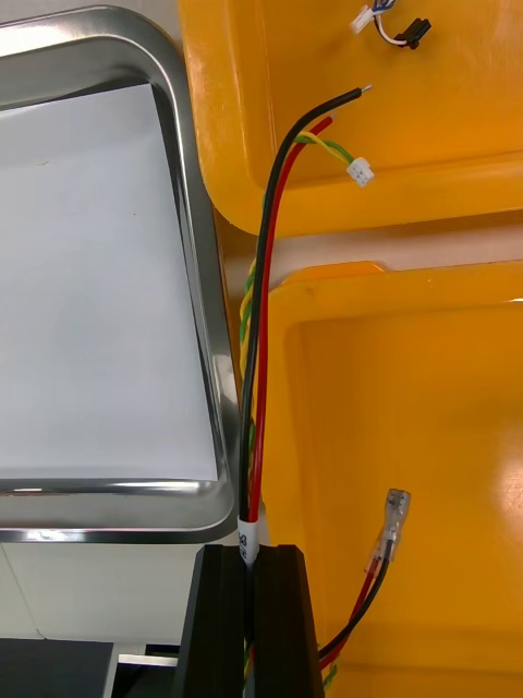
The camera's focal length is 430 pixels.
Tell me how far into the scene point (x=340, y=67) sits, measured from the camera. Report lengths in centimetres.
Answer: 18.2 centimetres
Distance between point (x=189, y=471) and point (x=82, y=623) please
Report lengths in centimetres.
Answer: 17.8 centimetres
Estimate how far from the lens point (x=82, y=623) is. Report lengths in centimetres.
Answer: 32.9 centimetres
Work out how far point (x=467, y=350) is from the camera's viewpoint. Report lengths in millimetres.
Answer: 218 millimetres
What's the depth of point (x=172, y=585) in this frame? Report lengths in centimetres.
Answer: 30.3 centimetres
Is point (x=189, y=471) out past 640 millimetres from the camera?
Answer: No
